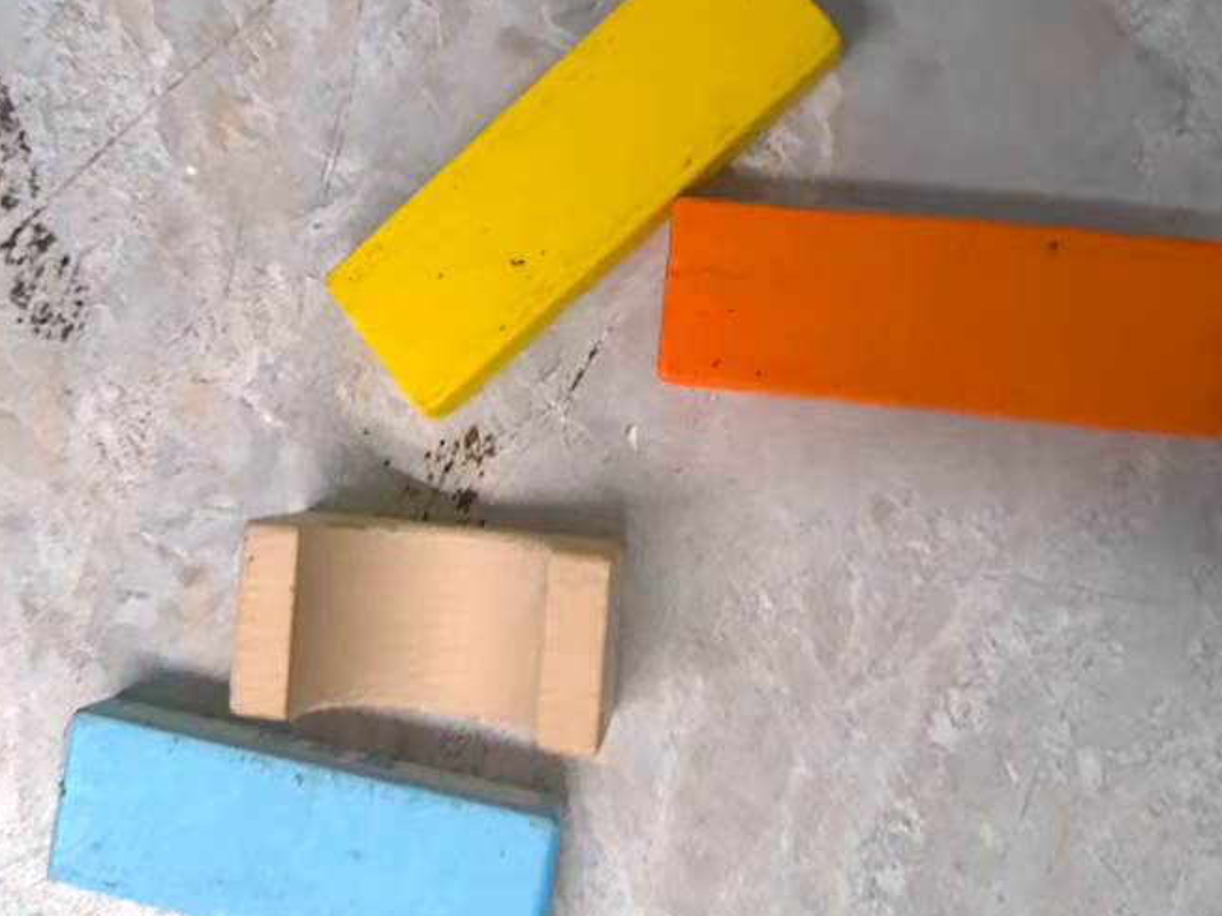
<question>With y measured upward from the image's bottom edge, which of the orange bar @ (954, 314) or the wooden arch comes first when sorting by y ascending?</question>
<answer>the wooden arch</answer>
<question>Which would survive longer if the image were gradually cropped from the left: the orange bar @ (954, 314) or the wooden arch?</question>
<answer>the orange bar</answer>
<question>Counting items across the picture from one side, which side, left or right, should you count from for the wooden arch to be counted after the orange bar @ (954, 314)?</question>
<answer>right</answer>
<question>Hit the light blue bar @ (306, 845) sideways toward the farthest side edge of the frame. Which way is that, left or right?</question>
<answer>right</answer>
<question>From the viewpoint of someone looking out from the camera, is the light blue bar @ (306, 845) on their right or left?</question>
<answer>left</answer>
